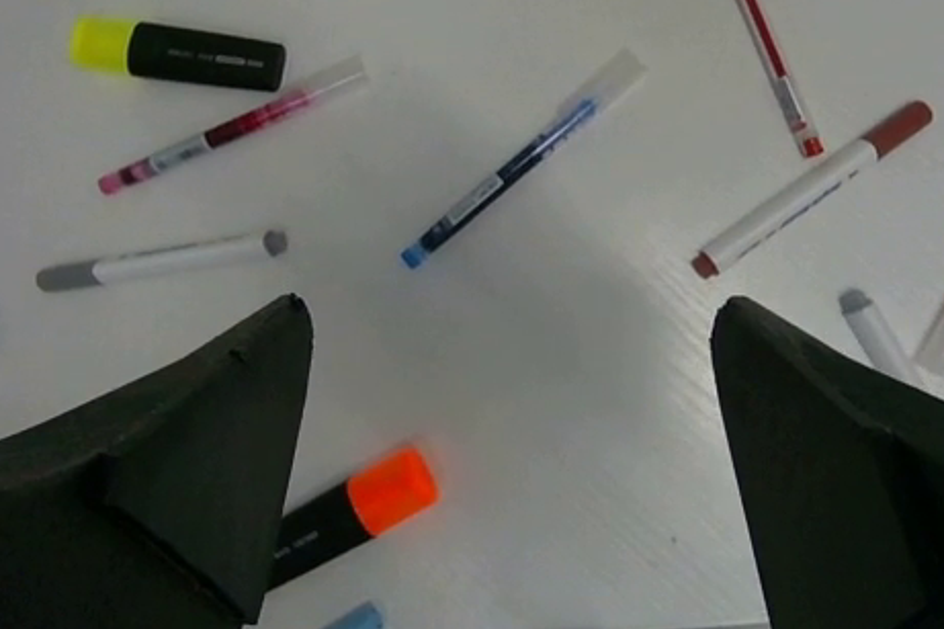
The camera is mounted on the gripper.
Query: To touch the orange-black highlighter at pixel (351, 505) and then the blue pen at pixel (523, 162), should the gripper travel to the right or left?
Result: right
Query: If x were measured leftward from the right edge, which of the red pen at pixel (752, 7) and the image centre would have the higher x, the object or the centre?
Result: the centre
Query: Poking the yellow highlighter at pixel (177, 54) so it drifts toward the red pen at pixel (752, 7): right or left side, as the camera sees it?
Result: left
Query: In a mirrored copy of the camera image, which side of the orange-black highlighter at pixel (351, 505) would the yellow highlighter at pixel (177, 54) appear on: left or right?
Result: right
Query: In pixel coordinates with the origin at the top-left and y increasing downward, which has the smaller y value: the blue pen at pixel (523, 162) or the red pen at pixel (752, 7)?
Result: the red pen
